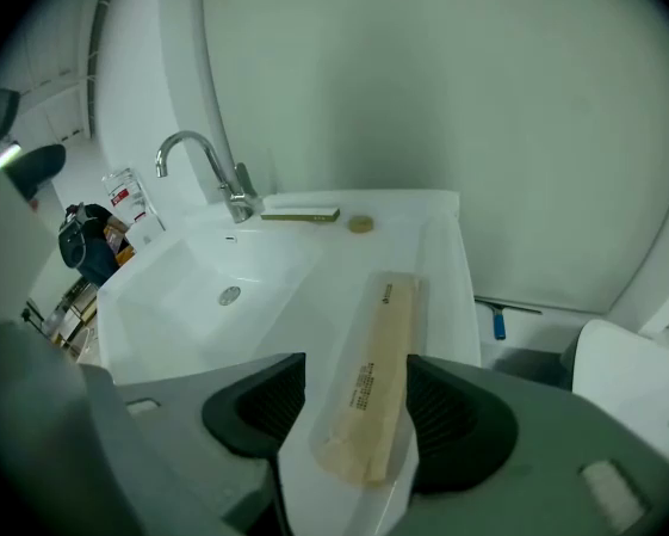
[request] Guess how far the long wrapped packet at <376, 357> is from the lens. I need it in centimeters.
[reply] 14.1
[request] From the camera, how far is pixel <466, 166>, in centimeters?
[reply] 30.8
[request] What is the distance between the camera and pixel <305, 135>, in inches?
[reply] 17.1
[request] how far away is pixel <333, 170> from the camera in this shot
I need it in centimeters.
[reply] 46.9
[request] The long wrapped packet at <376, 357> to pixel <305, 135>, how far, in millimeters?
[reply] 544
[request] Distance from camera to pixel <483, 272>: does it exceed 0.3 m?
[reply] yep
